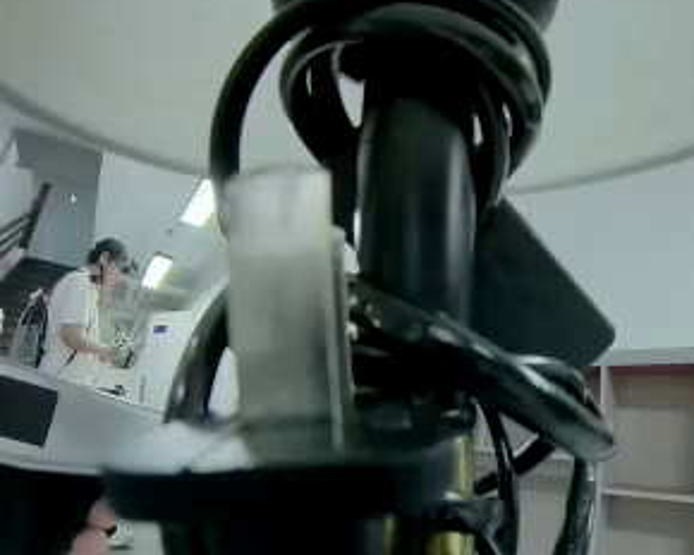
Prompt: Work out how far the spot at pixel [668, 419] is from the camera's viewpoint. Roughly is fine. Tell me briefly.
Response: Roughly 56 cm.

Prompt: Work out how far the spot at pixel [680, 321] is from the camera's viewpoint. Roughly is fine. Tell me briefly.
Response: Roughly 63 cm.

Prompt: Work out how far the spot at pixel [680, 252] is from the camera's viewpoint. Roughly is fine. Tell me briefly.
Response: Roughly 69 cm.

